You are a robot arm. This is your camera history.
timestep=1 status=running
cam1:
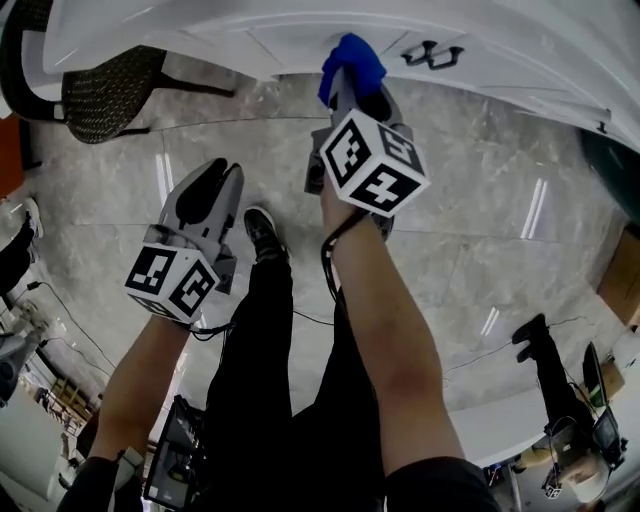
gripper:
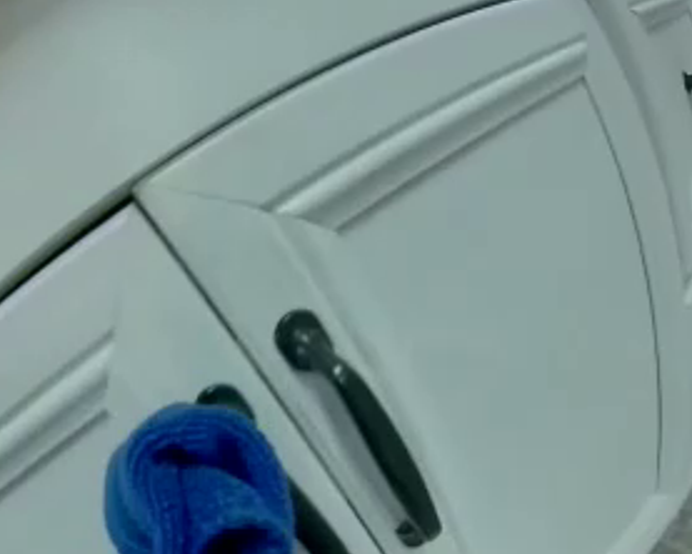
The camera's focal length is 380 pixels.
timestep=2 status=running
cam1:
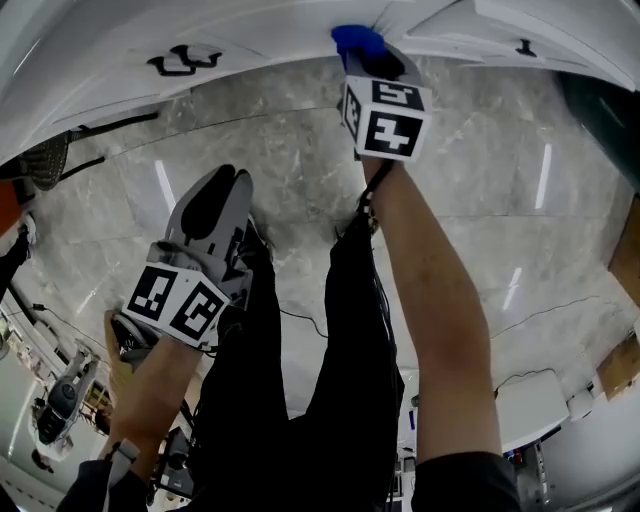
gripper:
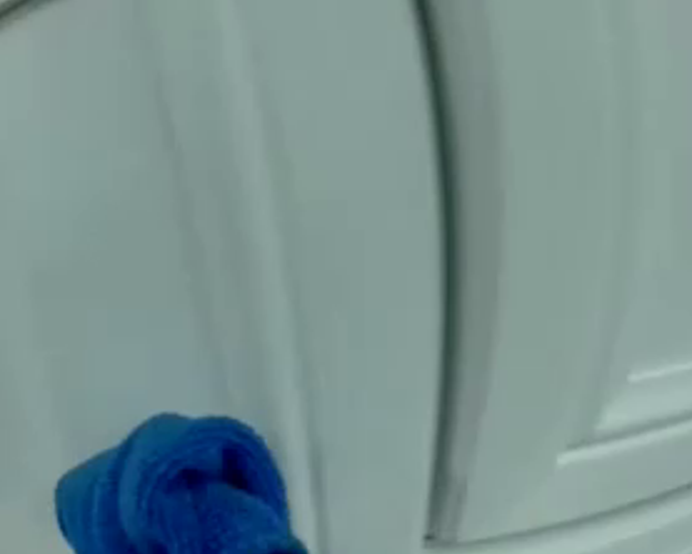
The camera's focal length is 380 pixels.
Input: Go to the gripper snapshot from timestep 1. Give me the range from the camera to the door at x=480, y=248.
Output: 6.6 inches
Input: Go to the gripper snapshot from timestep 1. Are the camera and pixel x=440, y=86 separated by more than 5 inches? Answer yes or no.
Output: yes
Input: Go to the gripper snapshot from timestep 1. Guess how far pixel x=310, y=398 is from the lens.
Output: 5.3 inches
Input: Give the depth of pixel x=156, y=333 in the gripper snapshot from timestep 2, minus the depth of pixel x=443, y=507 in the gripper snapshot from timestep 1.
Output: -3.3 inches
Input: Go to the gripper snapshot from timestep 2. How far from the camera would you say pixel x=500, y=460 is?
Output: 3.8 inches
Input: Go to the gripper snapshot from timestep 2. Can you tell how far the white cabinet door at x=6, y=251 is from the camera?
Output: 2.8 inches
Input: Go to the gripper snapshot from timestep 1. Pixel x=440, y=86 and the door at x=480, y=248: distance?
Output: 2.7 inches
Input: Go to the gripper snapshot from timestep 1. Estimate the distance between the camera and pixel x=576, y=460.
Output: 8.4 inches
